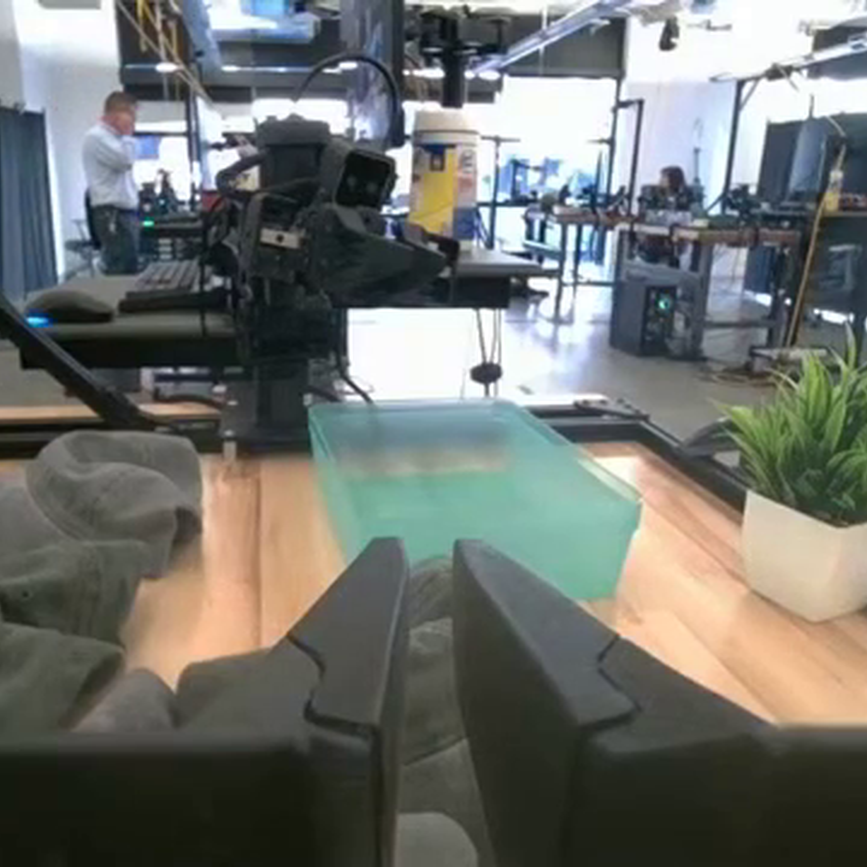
If a crop mistakenly cut the hat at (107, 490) out of the photo, which half was removed, left or right?
left
Suppose two copies of the hat slid sideways at the same speed in opposite directions. Which way, left or right, is the one that exits the photo last going?
right
